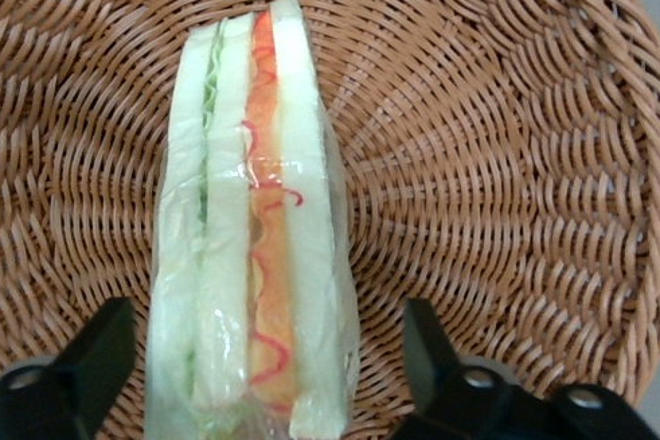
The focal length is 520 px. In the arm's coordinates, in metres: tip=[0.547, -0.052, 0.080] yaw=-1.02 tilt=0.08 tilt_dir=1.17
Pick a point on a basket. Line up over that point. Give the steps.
Basket: at (503, 98)
Going straight down, the gripper lands at: (272, 312)
Offset right in the picture ≈ 0.090 m
Offset up in the picture ≈ 0.064 m
Picture right, in the arm's axes = (cos(yaw), sin(yaw)) = (cos(-1.02), sin(-1.02)) = (0.523, -0.852)
Picture up, in the arm's axes = (-sin(yaw), cos(yaw)) = (0.852, 0.523)
Move = offset right * picture right + offset up * picture up = 0.090 * (0.523, -0.852) + 0.064 * (0.852, 0.523) = (0.102, -0.043) m
New position = tip + move = (0.547, -0.052) + (0.102, -0.043) = (0.649, -0.095) m
Length of the move = sqrt(0.102^2 + (-0.043)^2) = 0.111 m
Lined up already (within 0.02 m)? 0.111 >= 0.02, so no
